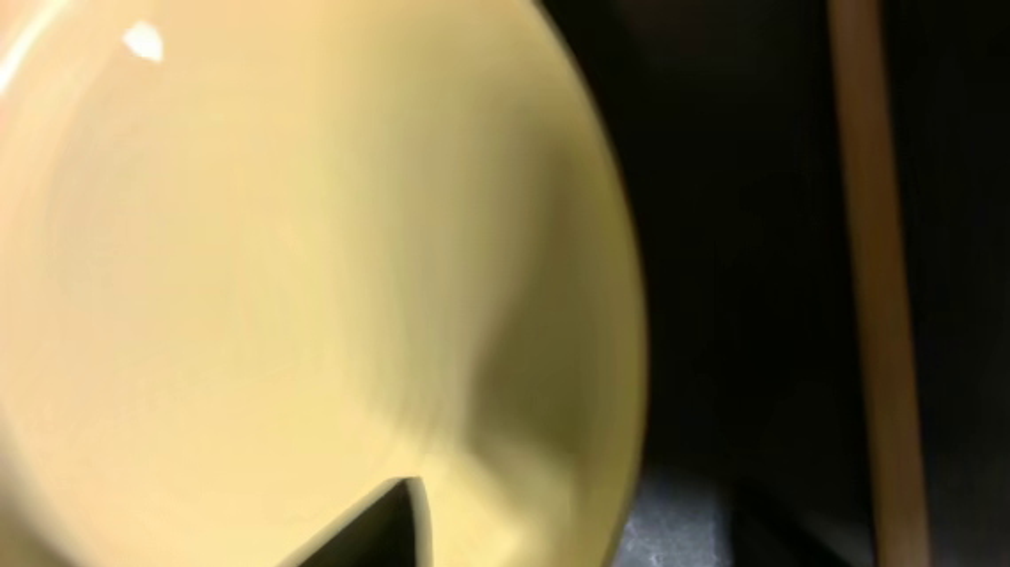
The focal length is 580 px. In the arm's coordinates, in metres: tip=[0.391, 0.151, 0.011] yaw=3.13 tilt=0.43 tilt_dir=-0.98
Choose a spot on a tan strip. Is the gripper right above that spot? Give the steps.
Tan strip: pixel (856, 25)
Where the gripper would land: (580, 494)
Gap right in the picture ≈ 0.044 m
Gap up in the picture ≈ 0.082 m
Picture right, in the arm's axes = (cos(yaw), sin(yaw)) = (cos(3.13), sin(3.13)) = (-1.000, 0.012)
Picture up, in the arm's axes = (-sin(yaw), cos(yaw)) = (-0.012, -1.000)
Move = gap right × picture right + gap up × picture up = 0.044 × (-1.000, 0.012) + 0.082 × (-0.012, -1.000) = (-0.045, -0.081) m
New position = tip + move = (0.391, 0.151) + (-0.045, -0.081) = (0.346, 0.070) m
Distance to move = √((-0.045)² + (-0.081)²) = 0.093 m
Lined up (within 0.02 m)? 0.093 ≥ 0.02, so no
